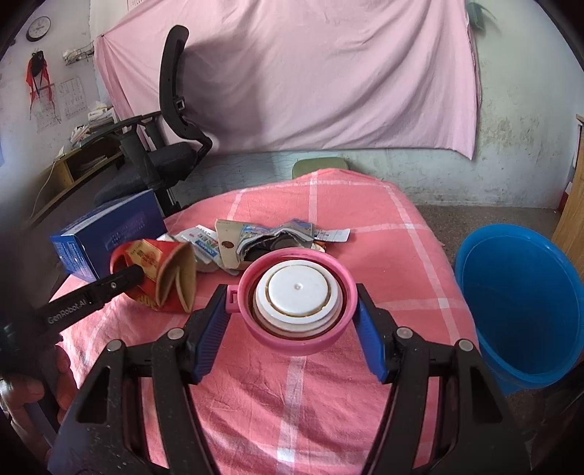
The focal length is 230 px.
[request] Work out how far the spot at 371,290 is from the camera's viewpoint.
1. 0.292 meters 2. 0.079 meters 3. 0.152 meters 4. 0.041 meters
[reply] 3
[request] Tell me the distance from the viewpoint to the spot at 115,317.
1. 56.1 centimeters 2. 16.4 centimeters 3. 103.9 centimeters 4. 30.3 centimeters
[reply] 2
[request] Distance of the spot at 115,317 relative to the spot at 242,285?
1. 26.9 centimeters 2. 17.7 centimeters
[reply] 2
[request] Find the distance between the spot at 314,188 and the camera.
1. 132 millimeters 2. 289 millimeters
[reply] 2
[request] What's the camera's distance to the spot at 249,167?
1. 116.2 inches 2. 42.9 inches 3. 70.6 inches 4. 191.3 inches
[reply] 2
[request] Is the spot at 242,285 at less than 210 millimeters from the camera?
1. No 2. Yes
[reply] 2
